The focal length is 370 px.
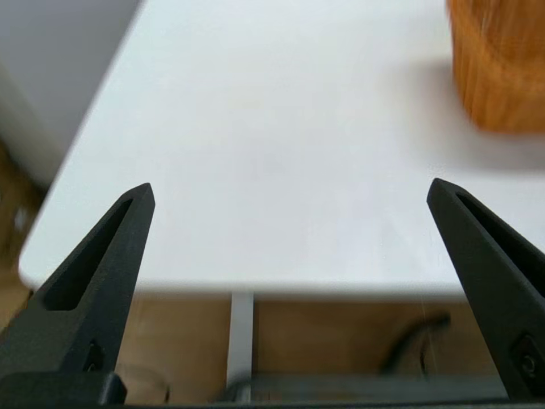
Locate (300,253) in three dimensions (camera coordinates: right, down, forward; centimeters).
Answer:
(2.5, 4.4, 32.6)

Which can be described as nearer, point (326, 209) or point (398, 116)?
point (326, 209)

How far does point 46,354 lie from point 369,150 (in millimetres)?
375

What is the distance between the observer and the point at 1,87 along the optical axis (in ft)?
2.64

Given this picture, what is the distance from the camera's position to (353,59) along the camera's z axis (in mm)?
498

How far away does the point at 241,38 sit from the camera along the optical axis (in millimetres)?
532

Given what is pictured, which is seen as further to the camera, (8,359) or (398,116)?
(398,116)

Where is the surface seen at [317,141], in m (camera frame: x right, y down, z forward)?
(0.050, -0.070, 0.409)

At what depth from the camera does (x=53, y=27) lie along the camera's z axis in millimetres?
692

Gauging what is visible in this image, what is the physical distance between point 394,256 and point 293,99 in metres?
0.23

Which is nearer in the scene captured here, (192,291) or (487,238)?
(487,238)

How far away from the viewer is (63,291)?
82 mm

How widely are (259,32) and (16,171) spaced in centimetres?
86.1

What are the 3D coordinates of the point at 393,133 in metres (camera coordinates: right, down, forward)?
(0.136, -0.080, 0.414)

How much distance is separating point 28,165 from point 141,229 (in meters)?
1.13

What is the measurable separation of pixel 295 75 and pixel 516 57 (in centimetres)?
29.8

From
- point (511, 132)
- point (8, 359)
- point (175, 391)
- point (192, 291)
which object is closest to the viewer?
point (8, 359)

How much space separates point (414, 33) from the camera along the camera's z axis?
1.748 ft

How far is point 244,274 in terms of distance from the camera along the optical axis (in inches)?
12.41

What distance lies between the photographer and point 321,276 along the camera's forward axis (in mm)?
312

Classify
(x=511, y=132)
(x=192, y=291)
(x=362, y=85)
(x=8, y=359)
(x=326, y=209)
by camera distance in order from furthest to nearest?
1. (x=362, y=85)
2. (x=511, y=132)
3. (x=326, y=209)
4. (x=192, y=291)
5. (x=8, y=359)

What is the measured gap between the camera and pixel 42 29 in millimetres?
696

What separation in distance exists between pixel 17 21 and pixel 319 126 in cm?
64.9
